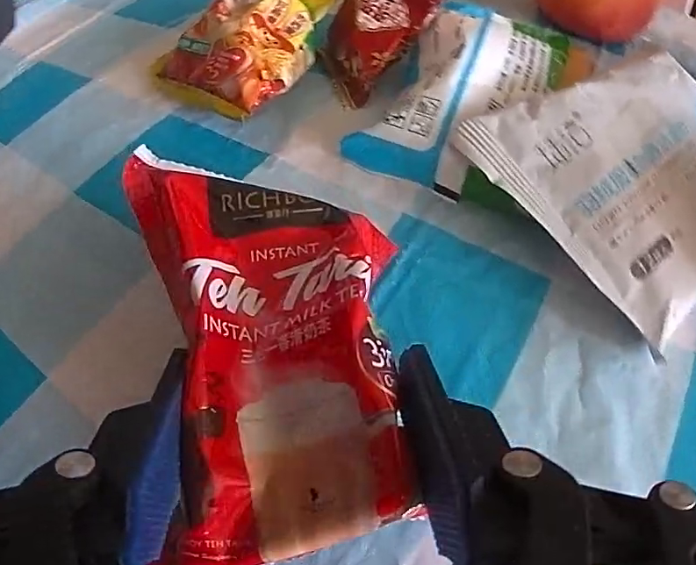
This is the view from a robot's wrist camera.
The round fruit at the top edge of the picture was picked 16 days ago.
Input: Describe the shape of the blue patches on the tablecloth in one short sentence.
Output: The blue patches are square or rectangular.
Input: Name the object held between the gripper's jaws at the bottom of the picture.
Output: a red instant milk tea packet
Input: between the red sachet near (281, 345) and the spot at pixel (510, 38) which is further from camera
Output: the spot at pixel (510, 38)
Input: What's the z-distance of the spot at pixel (97, 330) from the camera? [metres]
Output: ~0.154 meters
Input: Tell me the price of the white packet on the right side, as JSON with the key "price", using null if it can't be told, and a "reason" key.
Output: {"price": null, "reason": "The photo doesn't show what the white packet costs."}
Input: What is the distance between the camera and the spot at pixel (588, 452)? [metres]
Output: ~0.133 meters
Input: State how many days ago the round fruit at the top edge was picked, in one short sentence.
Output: The round fruit was picked 16 days ago.
Input: Give the depth of the spot at pixel (257, 154) relative to the camera. [metres]
Output: ~0.200 meters
